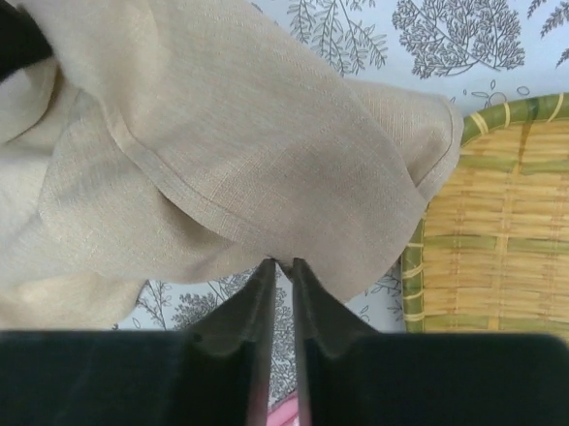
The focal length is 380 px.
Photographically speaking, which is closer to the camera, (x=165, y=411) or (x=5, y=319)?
(x=165, y=411)

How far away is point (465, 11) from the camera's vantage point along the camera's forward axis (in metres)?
0.211

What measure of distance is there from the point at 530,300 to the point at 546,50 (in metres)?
0.138

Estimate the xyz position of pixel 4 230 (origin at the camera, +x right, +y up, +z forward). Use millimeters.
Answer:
(-192, -12, 259)

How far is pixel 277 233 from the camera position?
166 millimetres

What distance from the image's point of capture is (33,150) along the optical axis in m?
0.249

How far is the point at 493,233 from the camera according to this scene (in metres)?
0.210

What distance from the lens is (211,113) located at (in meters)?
0.187

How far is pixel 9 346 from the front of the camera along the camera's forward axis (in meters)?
0.034

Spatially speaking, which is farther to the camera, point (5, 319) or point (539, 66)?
point (5, 319)

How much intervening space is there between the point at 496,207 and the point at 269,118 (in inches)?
5.26

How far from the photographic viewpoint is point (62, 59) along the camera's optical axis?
0.207 m

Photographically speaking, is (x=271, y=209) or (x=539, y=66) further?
(x=539, y=66)

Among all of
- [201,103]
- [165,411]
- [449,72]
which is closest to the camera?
[165,411]

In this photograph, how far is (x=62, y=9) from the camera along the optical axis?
20.4 centimetres

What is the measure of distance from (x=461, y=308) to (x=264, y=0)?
0.710 feet

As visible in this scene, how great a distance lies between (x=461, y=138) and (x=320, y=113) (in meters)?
0.074

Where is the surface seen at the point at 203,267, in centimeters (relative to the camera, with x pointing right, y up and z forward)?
(-4.2, -2.8, 19.8)

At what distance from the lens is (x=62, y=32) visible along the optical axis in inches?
8.01

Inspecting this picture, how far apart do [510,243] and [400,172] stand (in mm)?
95

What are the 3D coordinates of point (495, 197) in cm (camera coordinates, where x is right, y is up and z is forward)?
(11.5, 0.8, 20.5)

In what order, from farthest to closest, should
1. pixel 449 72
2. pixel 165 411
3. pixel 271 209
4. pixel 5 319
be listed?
pixel 5 319, pixel 449 72, pixel 271 209, pixel 165 411

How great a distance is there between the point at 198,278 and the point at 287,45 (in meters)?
0.124
